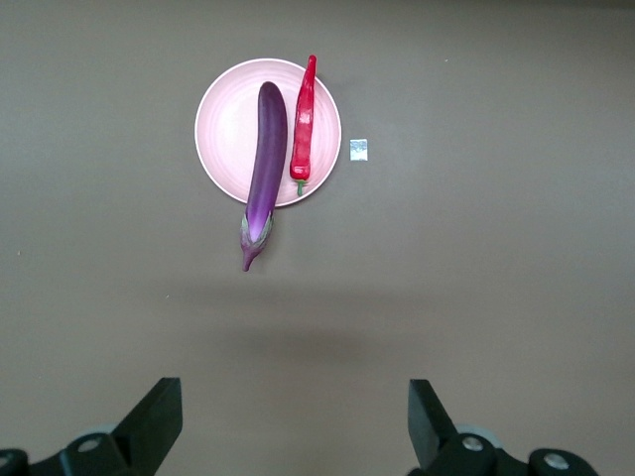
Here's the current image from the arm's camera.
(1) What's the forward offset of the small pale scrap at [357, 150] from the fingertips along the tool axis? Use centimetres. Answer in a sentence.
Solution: Counting only the direction the gripper points, the small pale scrap at [357, 150] is ahead of the jaw tips by 40.0 cm.
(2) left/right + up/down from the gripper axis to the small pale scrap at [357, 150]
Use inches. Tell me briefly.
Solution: You'd move 2.5 in to the right and 6.3 in up.
